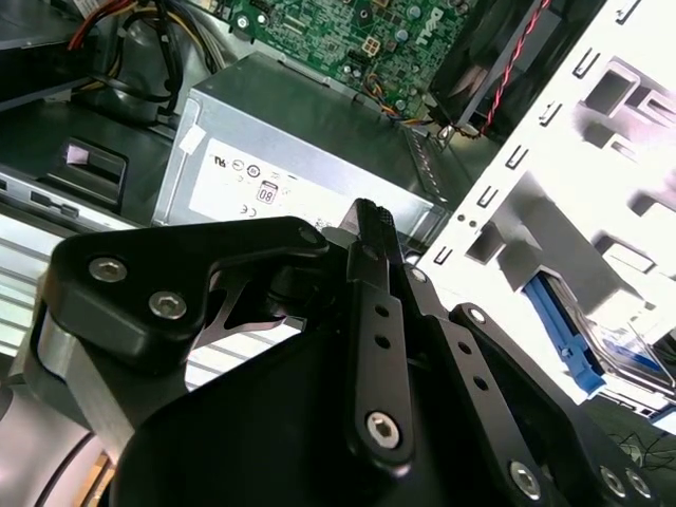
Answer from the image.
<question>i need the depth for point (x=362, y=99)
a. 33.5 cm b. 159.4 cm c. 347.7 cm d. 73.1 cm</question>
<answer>a</answer>
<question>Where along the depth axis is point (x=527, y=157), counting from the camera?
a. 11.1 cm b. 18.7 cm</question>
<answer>b</answer>
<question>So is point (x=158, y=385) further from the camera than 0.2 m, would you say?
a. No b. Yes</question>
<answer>a</answer>
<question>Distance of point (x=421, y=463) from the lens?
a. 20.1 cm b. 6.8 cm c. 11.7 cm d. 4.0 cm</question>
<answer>b</answer>
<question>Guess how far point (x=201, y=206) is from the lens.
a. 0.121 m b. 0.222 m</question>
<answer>b</answer>
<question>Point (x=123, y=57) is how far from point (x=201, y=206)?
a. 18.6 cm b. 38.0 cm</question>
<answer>a</answer>
